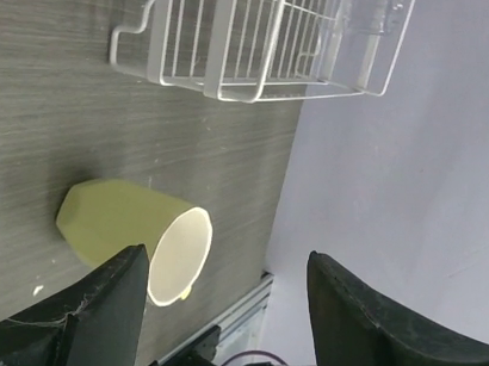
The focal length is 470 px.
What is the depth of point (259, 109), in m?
0.649
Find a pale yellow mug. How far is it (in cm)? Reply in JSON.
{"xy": [111, 215], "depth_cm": 35.4}
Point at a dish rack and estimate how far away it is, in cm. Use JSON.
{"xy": [254, 0], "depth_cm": 53.9}
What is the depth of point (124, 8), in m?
0.377
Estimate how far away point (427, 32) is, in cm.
71.9
